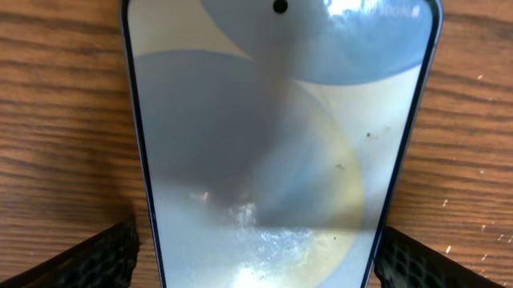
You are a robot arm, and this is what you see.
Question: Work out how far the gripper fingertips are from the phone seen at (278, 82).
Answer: 6 centimetres in a straight line.

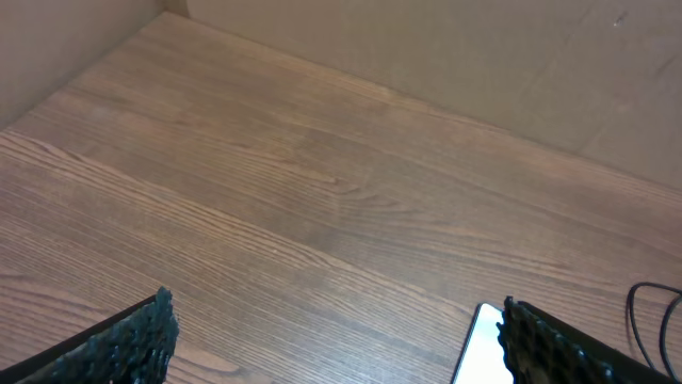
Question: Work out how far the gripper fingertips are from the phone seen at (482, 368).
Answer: 39 centimetres in a straight line.

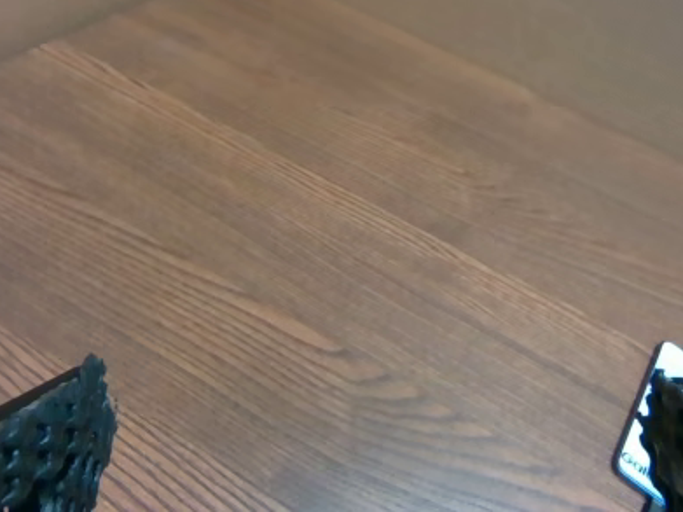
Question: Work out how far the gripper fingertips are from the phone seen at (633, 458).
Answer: 42 centimetres in a straight line.

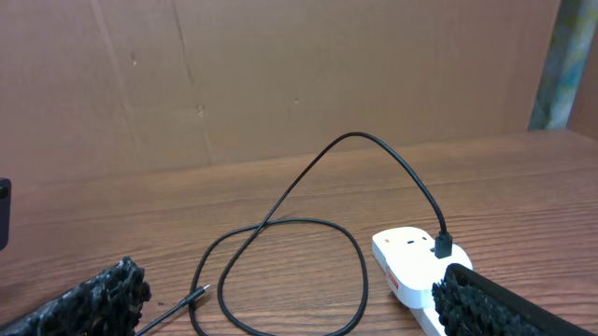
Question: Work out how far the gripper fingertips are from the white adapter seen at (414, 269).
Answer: 20 centimetres in a straight line.

